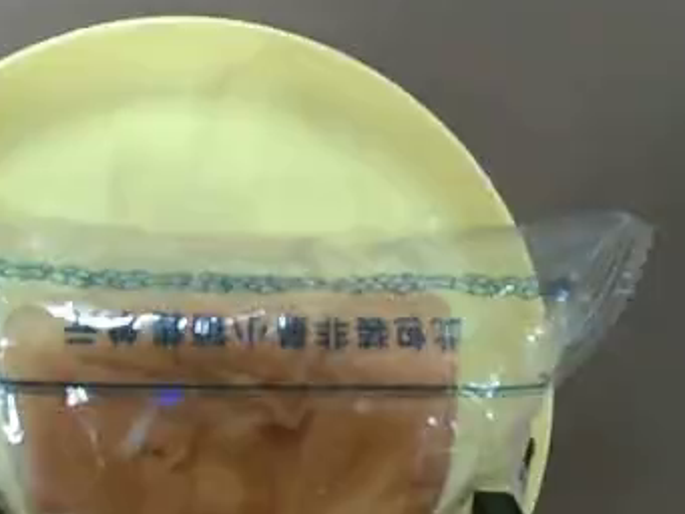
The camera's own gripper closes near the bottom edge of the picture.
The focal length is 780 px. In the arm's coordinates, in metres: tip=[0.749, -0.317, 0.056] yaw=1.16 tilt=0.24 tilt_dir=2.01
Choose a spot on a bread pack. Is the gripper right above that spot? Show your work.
Bread pack: pixel (234, 416)
Where the gripper would land: (243, 500)
Offset right in the image ≈ -0.004 m
Offset up in the image ≈ 0.021 m
Image right, in the arm's axes = (cos(yaw), sin(yaw)) = (cos(1.16), sin(1.16)) = (0.399, 0.917)
Image up, in the arm's axes = (-sin(yaw), cos(yaw)) = (-0.917, 0.399)
Move = offset right · image right + offset up · image up = -0.004 · (0.399, 0.917) + 0.021 · (-0.917, 0.399) = (-0.021, 0.005) m
Goal = tip + move = (0.749, -0.317) + (-0.021, 0.005) = (0.728, -0.312) m
Length of the move = √((-0.021)² + 0.005²) = 0.022 m
Lined up (within 0.02 m)? 0.022 ≥ 0.02, so no
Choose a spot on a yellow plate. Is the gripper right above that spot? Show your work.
Yellow plate: pixel (161, 117)
Where the gripper would land: (243, 500)
Offset right in the image ≈ -0.017 m
Offset up in the image ≈ 0.087 m
Image right, in the arm's axes = (cos(yaw), sin(yaw)) = (cos(1.16), sin(1.16)) = (0.399, 0.917)
Image up, in the arm's axes = (-sin(yaw), cos(yaw)) = (-0.917, 0.399)
Move = offset right · image right + offset up · image up = -0.017 · (0.399, 0.917) + 0.087 · (-0.917, 0.399) = (-0.087, 0.019) m
Goal = tip + move = (0.749, -0.317) + (-0.087, 0.019) = (0.662, -0.298) m
Length of the move = √((-0.087)² + 0.019²) = 0.089 m
Lined up (within 0.02 m)? 0.089 ≥ 0.02, so no
